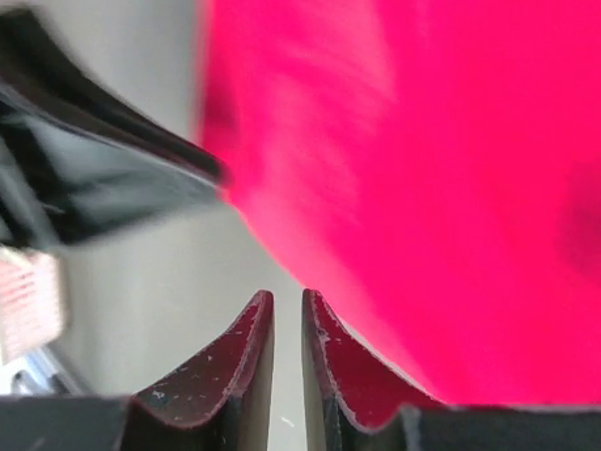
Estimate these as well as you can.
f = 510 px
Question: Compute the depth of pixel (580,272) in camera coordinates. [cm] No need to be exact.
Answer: Depth: 16 centimetres.

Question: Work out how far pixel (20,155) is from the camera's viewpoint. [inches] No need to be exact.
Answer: I'd say 8 inches.

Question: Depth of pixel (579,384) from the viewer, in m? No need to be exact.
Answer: 0.17 metres or so.

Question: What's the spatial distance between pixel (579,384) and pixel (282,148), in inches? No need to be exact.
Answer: approx 6 inches

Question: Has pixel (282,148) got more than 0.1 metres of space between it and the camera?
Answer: yes

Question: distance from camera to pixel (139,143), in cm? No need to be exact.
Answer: Looks like 23 centimetres.

